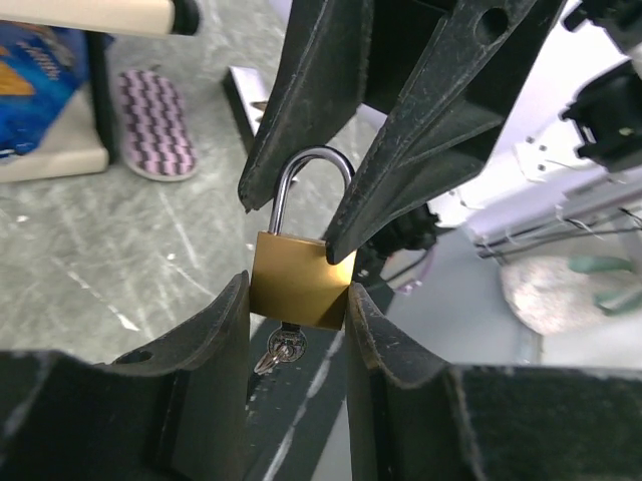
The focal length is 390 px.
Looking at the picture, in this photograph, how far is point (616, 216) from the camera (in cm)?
72.5

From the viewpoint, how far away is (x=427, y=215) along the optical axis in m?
0.55

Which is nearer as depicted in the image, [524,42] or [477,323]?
[524,42]

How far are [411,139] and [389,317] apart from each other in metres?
0.56

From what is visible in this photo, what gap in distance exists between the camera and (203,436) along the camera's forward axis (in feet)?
0.24

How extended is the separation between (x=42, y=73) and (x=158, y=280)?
219 millimetres

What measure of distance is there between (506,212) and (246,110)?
0.60 m

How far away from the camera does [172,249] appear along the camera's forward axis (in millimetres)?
451

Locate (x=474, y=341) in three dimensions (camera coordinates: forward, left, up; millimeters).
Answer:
(770, -306, -193)

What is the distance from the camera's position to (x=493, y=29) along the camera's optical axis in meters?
0.10

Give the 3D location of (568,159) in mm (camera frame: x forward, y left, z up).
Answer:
(424, -271, 91)

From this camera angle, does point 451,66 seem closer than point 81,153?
Yes

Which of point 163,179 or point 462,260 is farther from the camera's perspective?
point 462,260

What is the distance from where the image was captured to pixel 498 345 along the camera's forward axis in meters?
0.82

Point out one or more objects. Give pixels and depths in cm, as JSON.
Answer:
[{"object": "key", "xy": [283, 347], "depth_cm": 15.8}, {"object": "brass padlock", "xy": [302, 284], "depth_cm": 14.3}]

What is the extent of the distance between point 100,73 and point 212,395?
0.41m

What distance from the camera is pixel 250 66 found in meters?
0.64

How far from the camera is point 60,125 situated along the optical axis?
15.39 inches
